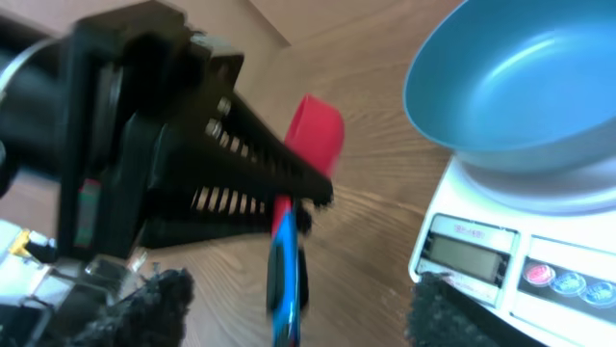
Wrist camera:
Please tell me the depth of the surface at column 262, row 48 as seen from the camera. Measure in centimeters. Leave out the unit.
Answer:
92.1
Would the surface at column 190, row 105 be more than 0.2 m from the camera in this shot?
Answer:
no
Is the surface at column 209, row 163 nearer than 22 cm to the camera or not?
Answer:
yes
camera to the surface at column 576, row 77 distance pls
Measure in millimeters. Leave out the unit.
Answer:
227
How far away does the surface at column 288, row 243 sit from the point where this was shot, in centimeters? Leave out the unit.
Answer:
11.4
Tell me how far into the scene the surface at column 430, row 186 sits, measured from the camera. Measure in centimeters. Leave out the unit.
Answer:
31.4
